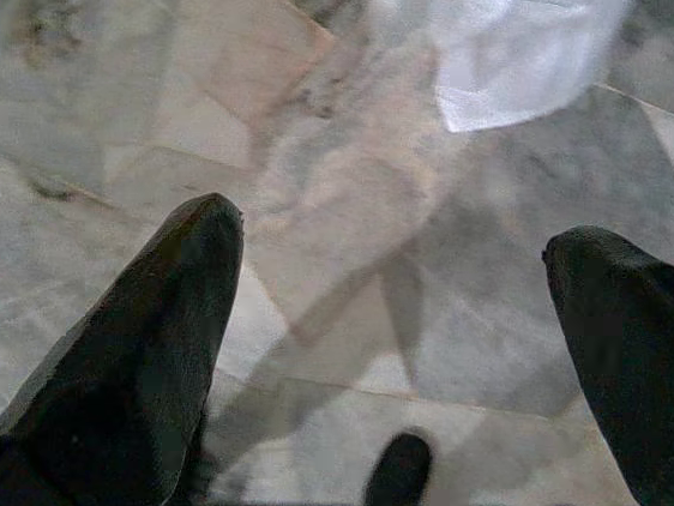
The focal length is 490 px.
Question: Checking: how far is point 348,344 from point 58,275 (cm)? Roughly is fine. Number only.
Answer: 46

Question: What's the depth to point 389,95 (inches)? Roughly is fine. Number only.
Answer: 29

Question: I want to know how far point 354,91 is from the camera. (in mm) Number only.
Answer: 743

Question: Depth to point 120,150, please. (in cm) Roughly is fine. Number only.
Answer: 80

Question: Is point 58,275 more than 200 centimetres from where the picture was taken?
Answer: no

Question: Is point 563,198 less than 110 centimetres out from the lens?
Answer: yes

